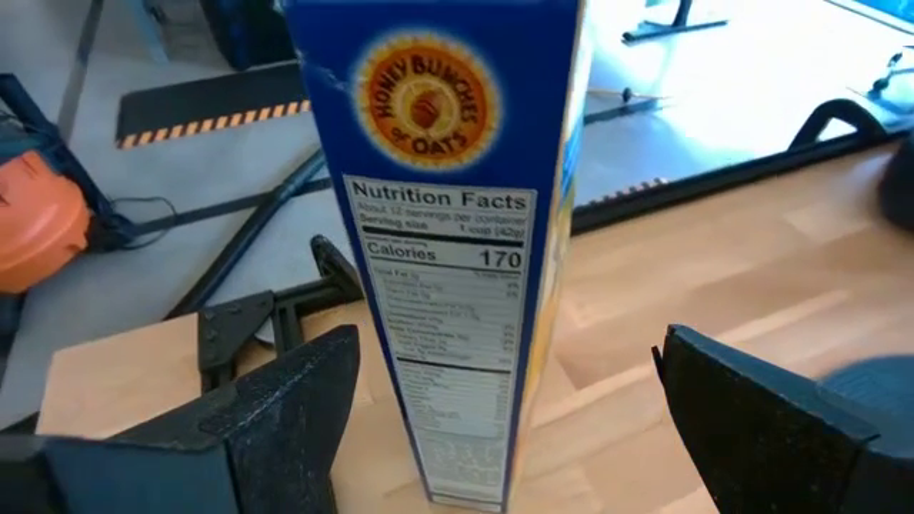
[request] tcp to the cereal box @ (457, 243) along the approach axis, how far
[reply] 1.2 cm
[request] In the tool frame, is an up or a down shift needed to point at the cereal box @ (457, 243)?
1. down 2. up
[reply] 2. up
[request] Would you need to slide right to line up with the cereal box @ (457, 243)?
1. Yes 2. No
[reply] 2. No
